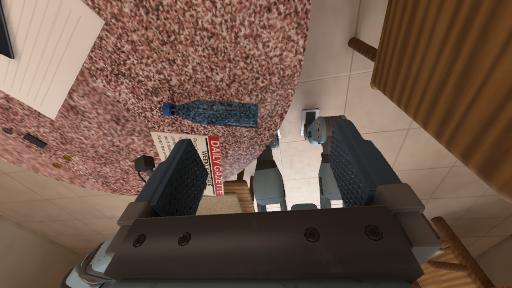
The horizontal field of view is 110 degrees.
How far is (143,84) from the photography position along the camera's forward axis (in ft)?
1.574

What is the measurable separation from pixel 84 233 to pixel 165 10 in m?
4.011

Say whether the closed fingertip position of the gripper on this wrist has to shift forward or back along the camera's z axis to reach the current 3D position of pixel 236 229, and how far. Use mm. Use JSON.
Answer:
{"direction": "back", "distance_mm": 69}

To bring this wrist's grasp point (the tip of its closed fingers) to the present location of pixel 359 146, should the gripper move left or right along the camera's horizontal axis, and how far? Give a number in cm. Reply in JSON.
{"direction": "right", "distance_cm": 4.7}

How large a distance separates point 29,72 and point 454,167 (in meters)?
2.672

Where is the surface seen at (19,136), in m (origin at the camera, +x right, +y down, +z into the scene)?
(-0.806, -0.026, 0.619)

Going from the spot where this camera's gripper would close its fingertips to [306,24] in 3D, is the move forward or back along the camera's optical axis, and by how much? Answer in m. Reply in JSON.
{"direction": "forward", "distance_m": 0.248}

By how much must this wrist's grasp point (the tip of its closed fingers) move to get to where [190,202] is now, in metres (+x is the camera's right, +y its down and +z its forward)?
(-0.047, 0.033, -0.014)

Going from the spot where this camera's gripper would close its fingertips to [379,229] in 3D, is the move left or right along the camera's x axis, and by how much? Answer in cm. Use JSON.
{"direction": "right", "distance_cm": 3.3}

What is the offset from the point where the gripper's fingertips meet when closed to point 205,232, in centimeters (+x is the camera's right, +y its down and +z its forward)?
(-2.2, 2.6, -6.7)

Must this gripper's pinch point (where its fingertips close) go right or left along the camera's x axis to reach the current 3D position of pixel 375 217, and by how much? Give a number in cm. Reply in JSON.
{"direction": "right", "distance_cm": 3.3}

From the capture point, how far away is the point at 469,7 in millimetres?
331

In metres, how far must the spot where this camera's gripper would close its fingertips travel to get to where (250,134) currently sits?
0.441

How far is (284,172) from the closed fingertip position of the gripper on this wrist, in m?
1.692

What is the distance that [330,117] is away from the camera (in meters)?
0.845

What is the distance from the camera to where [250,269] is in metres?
0.053

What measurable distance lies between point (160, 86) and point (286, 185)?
1.645 meters

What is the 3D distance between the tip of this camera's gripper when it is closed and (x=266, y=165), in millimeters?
729

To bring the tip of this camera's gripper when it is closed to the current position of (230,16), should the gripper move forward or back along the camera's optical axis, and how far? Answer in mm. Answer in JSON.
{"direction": "forward", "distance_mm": 245}

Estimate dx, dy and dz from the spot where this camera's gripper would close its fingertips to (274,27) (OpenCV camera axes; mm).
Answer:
(35, -252, 254)
